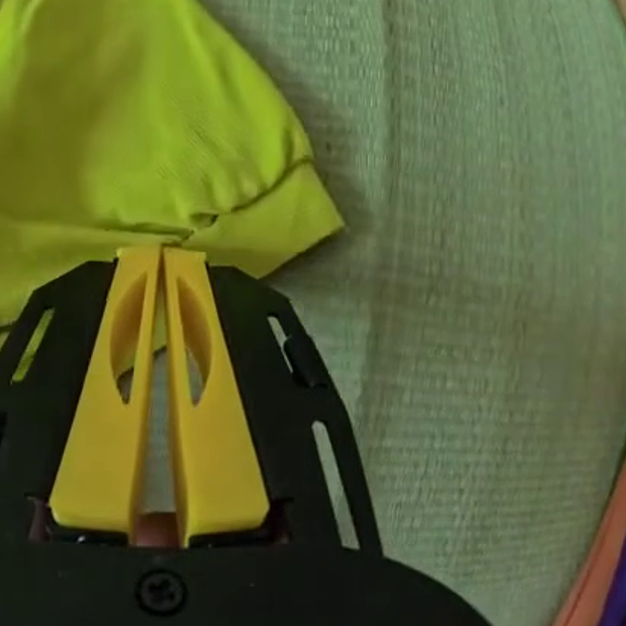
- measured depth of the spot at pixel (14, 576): 0.039 metres
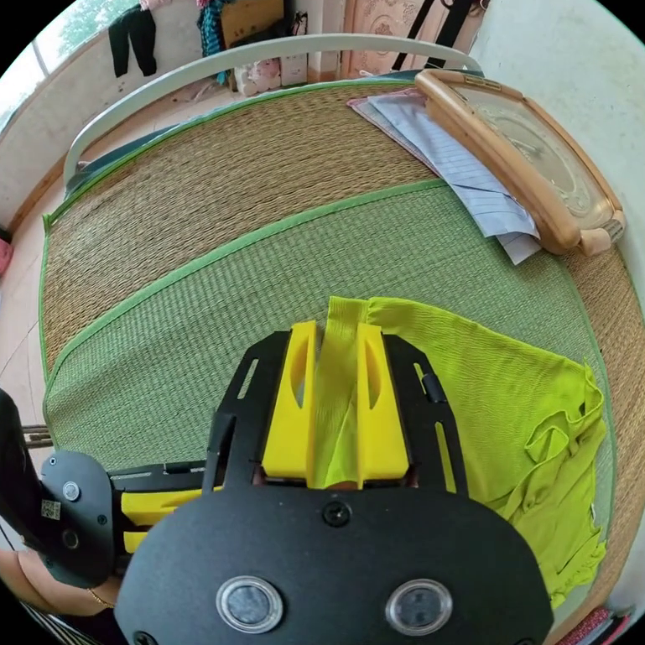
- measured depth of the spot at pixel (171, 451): 0.159 metres
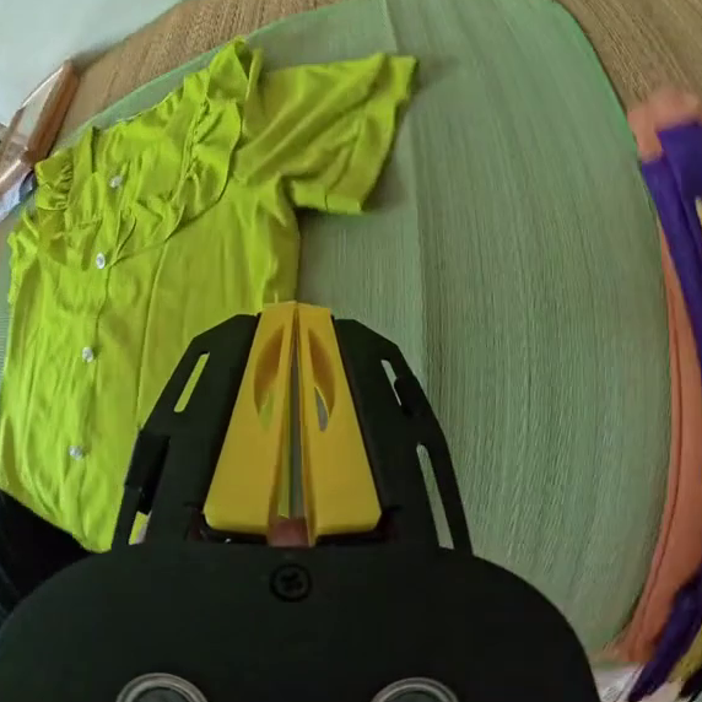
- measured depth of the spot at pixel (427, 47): 0.300 metres
